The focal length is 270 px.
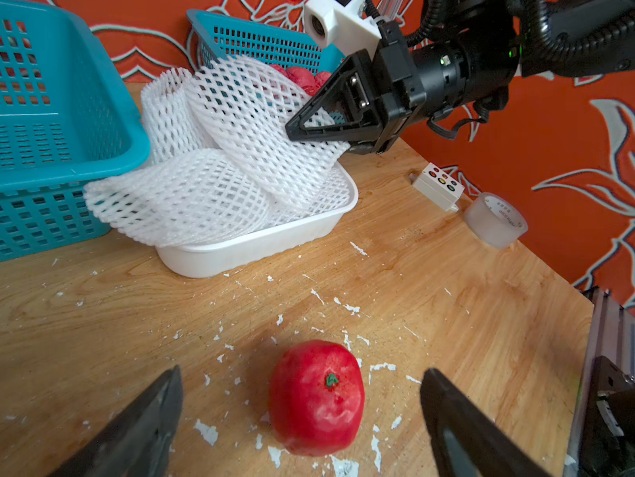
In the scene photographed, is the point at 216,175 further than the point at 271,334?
No

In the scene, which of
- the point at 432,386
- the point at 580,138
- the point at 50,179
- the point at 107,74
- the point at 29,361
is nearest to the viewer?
the point at 432,386

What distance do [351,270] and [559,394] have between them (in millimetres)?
288

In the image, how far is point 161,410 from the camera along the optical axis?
0.081 meters

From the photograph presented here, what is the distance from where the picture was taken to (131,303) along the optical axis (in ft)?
0.736

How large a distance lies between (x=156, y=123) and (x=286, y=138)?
0.104 m

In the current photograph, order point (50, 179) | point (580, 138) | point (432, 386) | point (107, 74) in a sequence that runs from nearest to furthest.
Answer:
point (432, 386) → point (50, 179) → point (107, 74) → point (580, 138)

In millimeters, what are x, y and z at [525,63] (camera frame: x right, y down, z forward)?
(169, -134, 224)

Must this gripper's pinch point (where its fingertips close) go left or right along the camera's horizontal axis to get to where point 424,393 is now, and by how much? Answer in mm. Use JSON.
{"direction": "right", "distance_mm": 42}

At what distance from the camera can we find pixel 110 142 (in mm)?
232

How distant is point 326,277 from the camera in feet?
1.056

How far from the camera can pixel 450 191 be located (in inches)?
20.17

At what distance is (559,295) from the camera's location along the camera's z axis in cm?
48.6

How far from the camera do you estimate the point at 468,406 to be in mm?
79

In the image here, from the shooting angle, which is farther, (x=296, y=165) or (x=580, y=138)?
(x=580, y=138)

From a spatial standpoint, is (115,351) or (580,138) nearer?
(115,351)

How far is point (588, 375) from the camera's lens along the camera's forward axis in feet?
1.275

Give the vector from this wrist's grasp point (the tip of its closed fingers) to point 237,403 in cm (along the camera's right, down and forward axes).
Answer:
(-5.9, 7.4, 11.5)

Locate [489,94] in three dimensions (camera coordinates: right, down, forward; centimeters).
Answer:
(15.2, -12.0, 24.2)

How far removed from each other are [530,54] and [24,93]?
508 mm

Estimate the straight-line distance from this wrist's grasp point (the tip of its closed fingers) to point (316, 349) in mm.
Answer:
100

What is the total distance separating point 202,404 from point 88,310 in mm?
118

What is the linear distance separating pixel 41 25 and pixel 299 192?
13.02 inches

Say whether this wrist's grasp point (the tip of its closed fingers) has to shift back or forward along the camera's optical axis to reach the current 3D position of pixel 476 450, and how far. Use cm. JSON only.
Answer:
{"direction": "back", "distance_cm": 2.7}

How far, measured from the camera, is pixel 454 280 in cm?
40.9

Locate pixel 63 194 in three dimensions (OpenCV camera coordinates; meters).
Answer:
(-0.182, -0.030, 0.181)

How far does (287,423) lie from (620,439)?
409 millimetres
